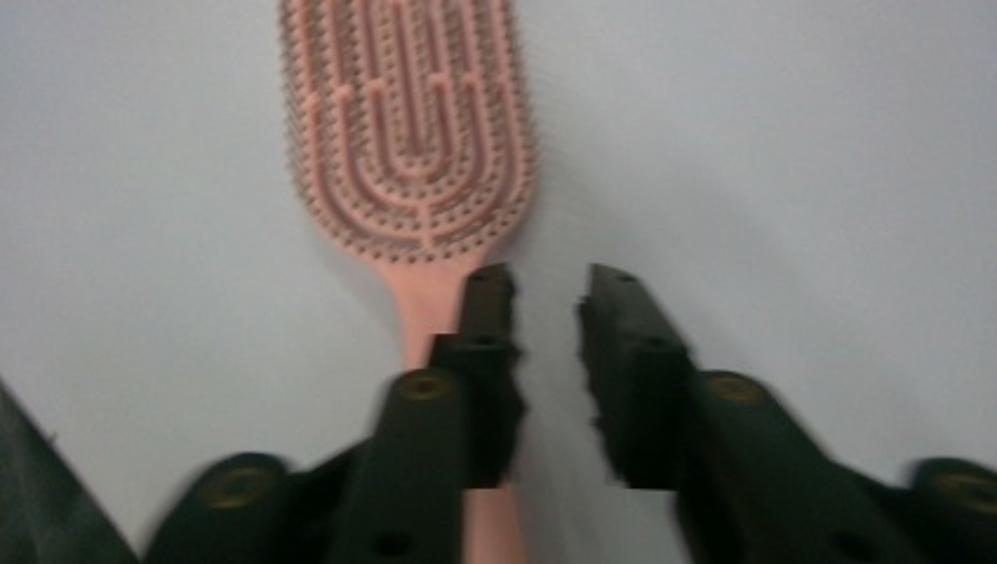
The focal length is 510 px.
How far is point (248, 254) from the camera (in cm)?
15.6
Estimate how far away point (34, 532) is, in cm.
14.3
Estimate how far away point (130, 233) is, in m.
0.154
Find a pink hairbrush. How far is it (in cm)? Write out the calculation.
Pixel: (410, 121)
Endpoints: (298, 188), (533, 170)
Span in the image = √((533 - 298)² + (188 - 170)²) = 236 px
Physical span ≈ 7.1 cm
Distance from the camera = focal length · physical span / span in the image = 510 · 7.1 / 236 = 15.3 cm
